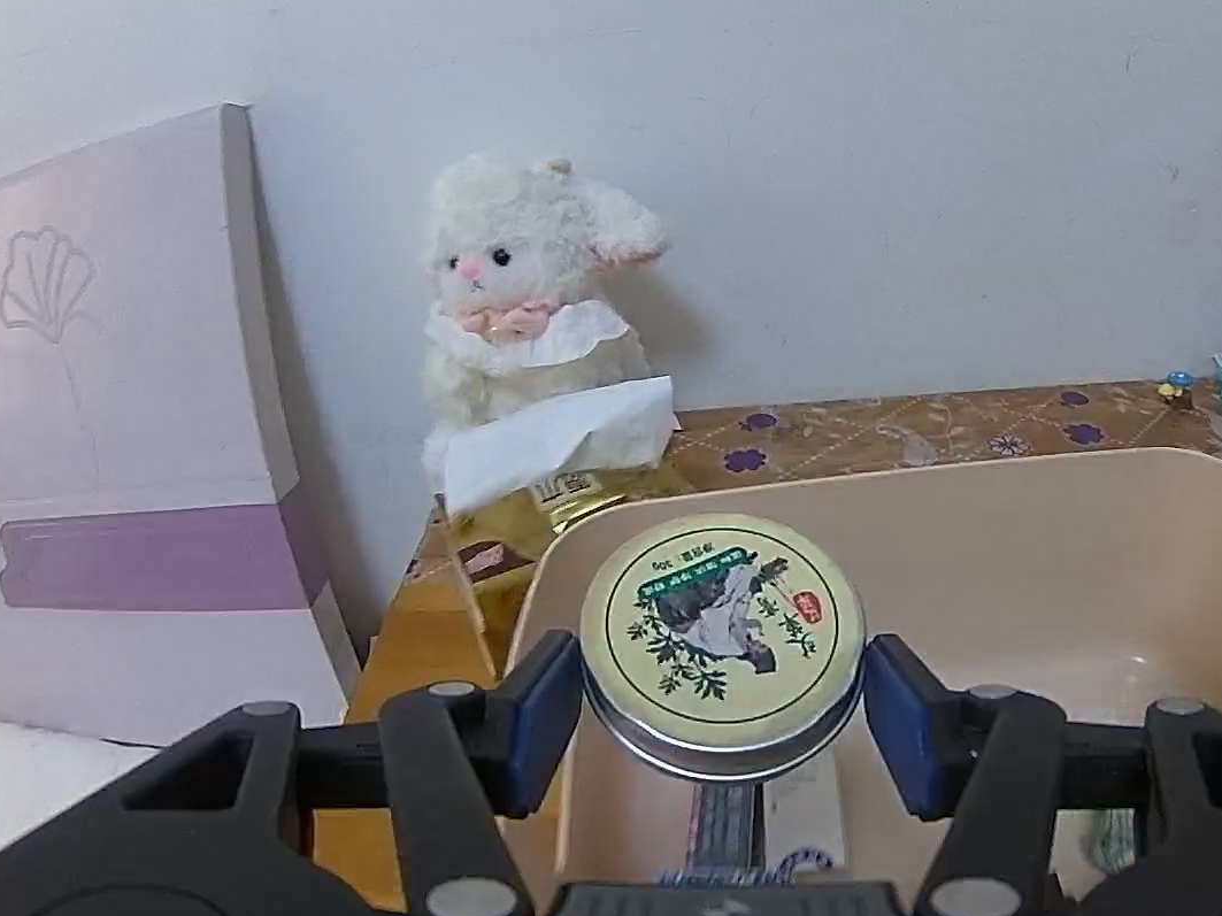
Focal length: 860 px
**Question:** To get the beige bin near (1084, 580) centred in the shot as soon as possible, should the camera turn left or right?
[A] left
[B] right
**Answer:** B

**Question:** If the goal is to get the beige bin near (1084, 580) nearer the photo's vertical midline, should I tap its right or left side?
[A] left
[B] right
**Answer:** B

